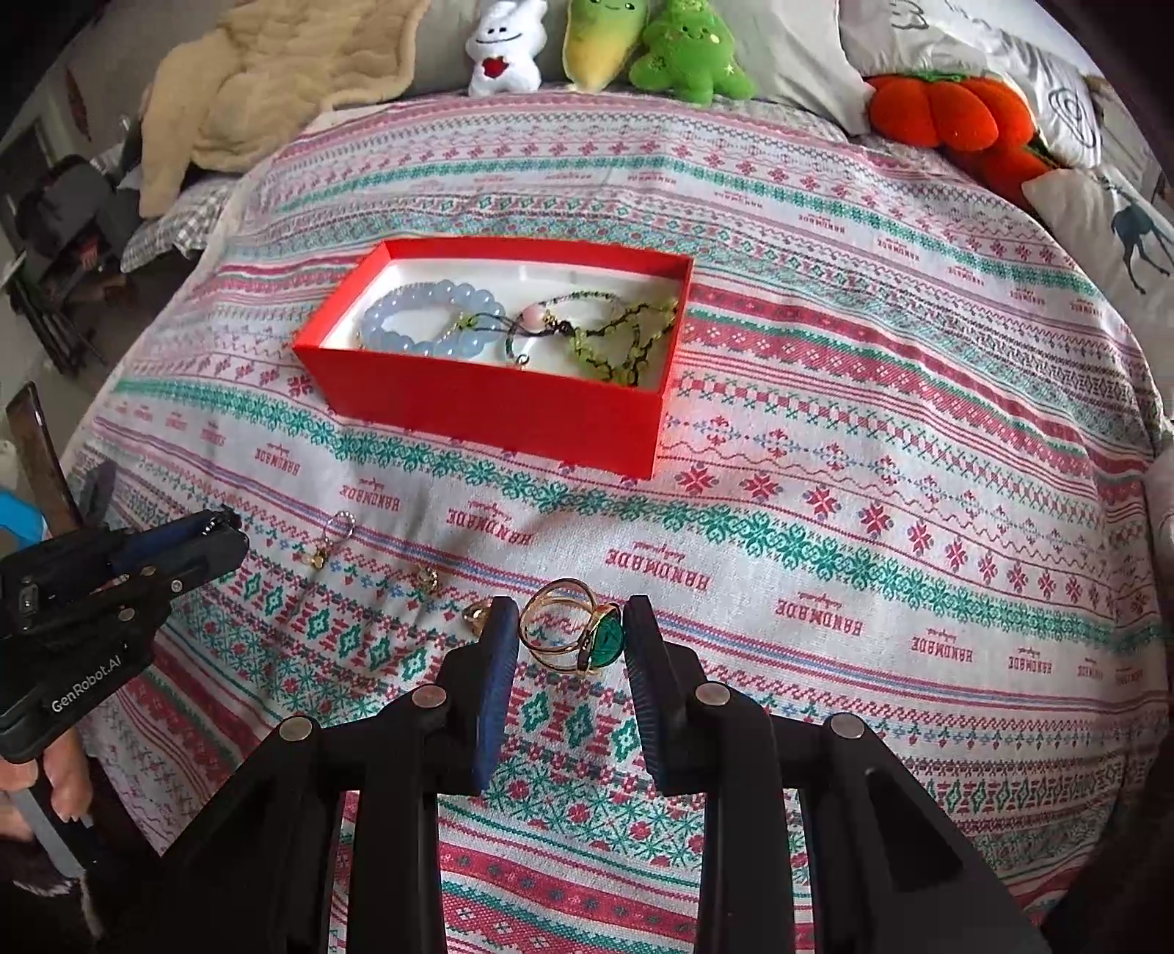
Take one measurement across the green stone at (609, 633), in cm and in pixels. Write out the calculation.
Physical span ≈ 1.7 cm
Opposite edges: (603, 667), (614, 612)
Apparent span = sqrt((614 - 603)^2 + (667 - 612)^2) = 56 px
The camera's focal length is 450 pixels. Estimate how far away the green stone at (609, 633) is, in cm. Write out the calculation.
Distance from the camera = focal length * physical span / apparent span = 450 * 1.7 / 56 = 13.7 cm
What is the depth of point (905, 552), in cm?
16.2
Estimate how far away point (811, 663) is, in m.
0.15
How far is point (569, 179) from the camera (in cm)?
31.5
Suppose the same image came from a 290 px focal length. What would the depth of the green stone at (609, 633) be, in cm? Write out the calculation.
Distance from the camera = focal length * physical span / apparent span = 290 * 1.7 / 56 = 8.8 cm
